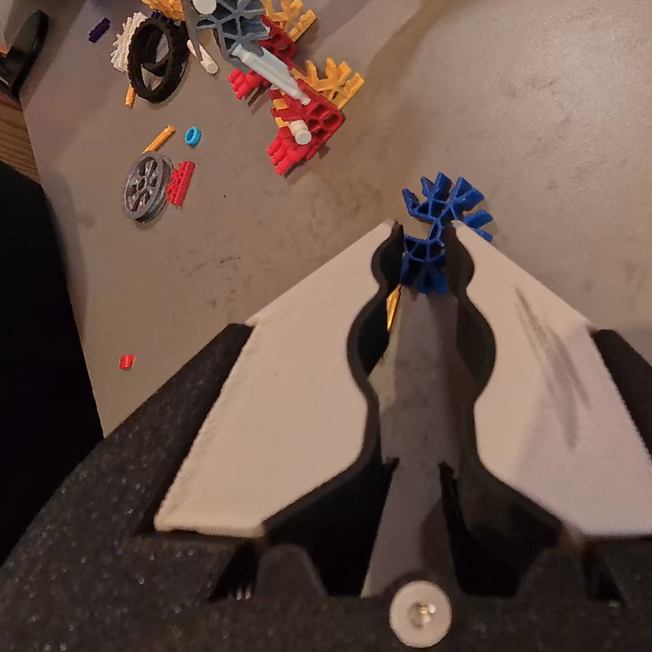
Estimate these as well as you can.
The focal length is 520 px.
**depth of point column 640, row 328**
That's 11 cm.

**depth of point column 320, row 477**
That's 7 cm.

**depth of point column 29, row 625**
That's 6 cm.

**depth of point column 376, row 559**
That's 16 cm.

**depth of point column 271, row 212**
That's 22 cm.

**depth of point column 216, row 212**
That's 25 cm.

